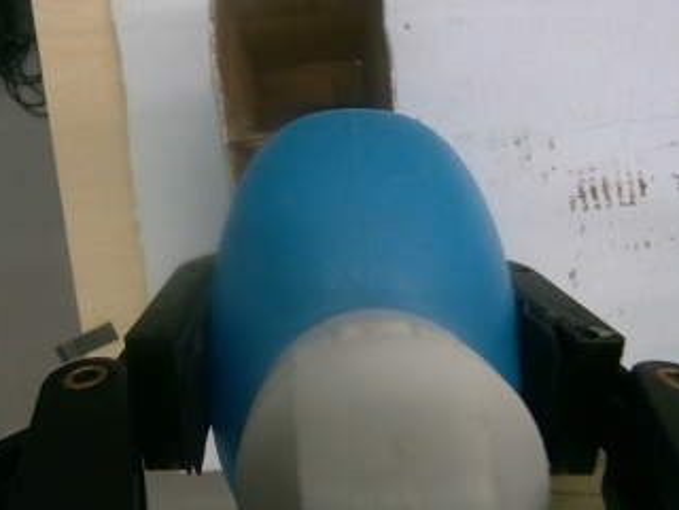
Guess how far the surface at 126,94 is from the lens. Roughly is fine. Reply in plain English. The surface at 126,94 is at a depth of 446 millimetres.
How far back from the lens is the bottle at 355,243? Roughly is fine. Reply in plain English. The bottle at 355,243 lies at roughly 77 millimetres from the camera.
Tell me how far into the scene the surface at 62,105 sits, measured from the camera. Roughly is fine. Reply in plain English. The estimated depth of the surface at 62,105 from the camera is 453 millimetres.
